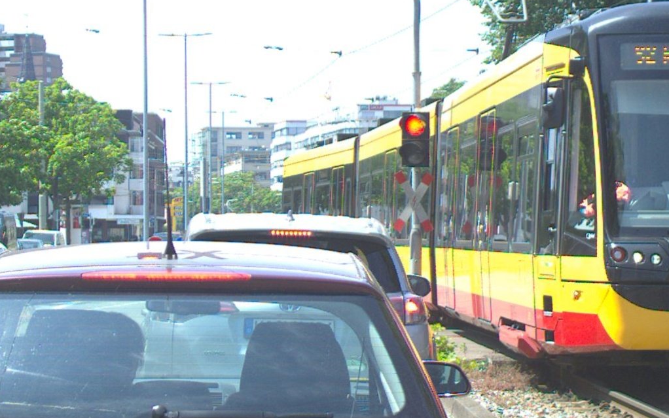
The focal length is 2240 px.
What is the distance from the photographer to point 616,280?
19.8m

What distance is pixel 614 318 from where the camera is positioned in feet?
65.0

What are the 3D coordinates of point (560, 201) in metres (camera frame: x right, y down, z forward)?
(2.15, -0.07, 21.45)

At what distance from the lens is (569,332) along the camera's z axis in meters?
20.9

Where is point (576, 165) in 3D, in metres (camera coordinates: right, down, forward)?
(2.24, -0.40, 20.87)

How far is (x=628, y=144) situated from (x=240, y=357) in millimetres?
16934

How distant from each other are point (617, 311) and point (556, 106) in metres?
1.95

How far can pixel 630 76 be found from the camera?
20.3 metres

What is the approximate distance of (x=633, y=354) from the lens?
20.8 m

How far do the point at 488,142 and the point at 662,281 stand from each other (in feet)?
27.6

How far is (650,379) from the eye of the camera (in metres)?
22.6

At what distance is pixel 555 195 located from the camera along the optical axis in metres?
21.6

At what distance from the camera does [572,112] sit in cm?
2033

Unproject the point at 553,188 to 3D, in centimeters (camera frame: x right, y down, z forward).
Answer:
(210, -19, 2160)

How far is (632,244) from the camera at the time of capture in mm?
19787

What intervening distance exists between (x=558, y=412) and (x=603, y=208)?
201cm

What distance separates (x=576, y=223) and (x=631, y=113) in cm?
123
